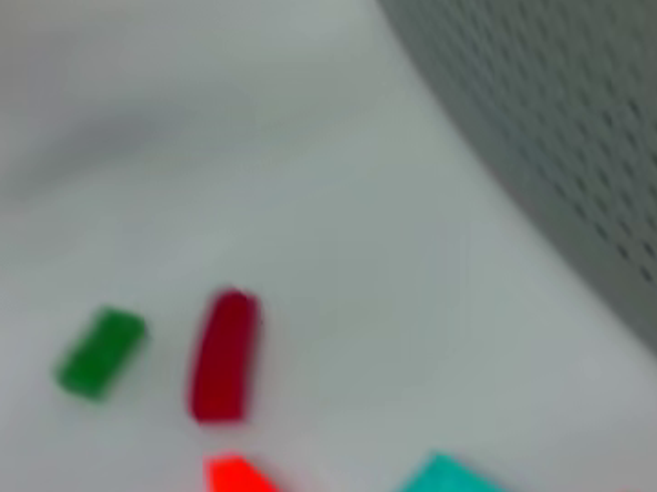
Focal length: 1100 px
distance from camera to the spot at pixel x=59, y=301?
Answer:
Around 38.9 centimetres.
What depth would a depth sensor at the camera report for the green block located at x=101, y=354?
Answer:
Around 35.5 centimetres.
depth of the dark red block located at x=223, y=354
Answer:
Around 34.2 centimetres.
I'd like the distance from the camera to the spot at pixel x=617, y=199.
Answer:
Around 29.7 centimetres.
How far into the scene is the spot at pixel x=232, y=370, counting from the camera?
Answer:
Around 33.6 centimetres.
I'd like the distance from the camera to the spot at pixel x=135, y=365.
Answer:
Around 36.1 centimetres.
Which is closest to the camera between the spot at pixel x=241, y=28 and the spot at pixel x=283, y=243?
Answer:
The spot at pixel x=283, y=243.
